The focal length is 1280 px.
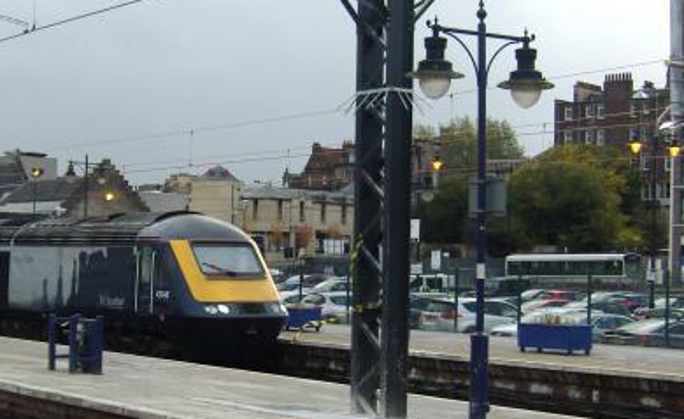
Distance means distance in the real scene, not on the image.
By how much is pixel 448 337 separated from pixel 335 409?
1771cm

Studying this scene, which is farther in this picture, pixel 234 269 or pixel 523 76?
pixel 234 269

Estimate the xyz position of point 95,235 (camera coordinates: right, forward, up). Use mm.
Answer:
(-5183, 26838, -555)

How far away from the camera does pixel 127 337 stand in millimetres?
26475

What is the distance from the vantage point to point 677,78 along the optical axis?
19662 mm

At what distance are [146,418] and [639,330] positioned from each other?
21.3m

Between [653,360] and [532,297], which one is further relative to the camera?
[532,297]

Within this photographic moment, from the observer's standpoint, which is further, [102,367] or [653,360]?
[653,360]

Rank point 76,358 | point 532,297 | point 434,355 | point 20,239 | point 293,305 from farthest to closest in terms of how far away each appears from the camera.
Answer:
1. point 532,297
2. point 293,305
3. point 20,239
4. point 434,355
5. point 76,358

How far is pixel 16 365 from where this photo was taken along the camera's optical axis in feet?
68.1

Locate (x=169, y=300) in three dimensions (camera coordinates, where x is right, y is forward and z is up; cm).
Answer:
(-332, 2465, -175)

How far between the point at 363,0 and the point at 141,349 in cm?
1195

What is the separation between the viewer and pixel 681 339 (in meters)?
31.6

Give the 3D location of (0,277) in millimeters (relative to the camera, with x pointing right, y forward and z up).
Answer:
(-8219, 30679, -1651)

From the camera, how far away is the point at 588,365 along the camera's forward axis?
2459cm

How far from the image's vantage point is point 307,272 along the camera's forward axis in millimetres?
75582

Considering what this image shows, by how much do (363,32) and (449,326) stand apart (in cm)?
2227

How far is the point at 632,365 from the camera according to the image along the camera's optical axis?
24.8m

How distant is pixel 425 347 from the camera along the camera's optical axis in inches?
1120

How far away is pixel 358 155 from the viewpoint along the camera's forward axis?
16.4 meters

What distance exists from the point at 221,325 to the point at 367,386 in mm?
8815

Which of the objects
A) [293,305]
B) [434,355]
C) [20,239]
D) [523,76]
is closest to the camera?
[523,76]

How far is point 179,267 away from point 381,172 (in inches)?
359
